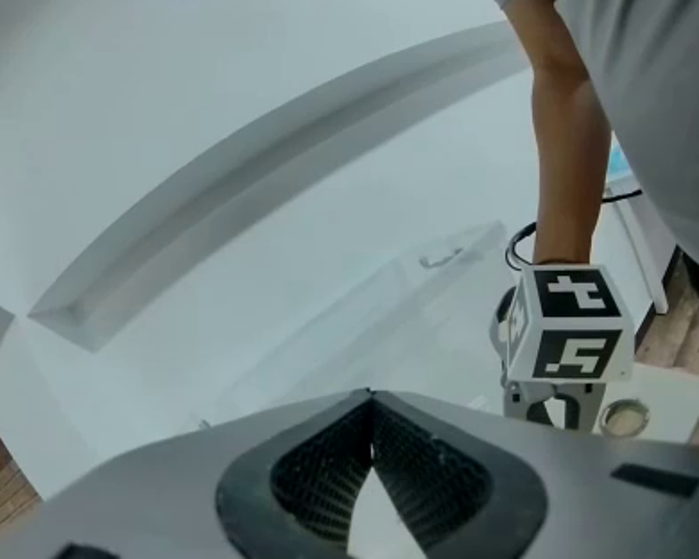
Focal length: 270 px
The spot at pixel (282, 45) lies at roughly 47.3 centimeters from the camera.
Of the pair the spot at pixel (205, 249) and the spot at pixel (622, 214), the one farther out is the spot at pixel (622, 214).
From the viewpoint of this photo, the spot at pixel (129, 301) is 61.3 centimeters away.
The spot at pixel (468, 206) lies at roughly 69.6 centimeters from the camera.
The Euclidean distance from the spot at pixel (129, 301) to the spot at pixel (158, 362) measures 17.3 centimeters.
The scene depth at the spot at pixel (158, 362) is 62.2 centimeters.
The range from the camera to the spot at pixel (330, 115) is 65.6 centimeters.
The segment joining the spot at pixel (468, 206) and the spot at pixel (205, 249) has a length of 70.6 centimeters.
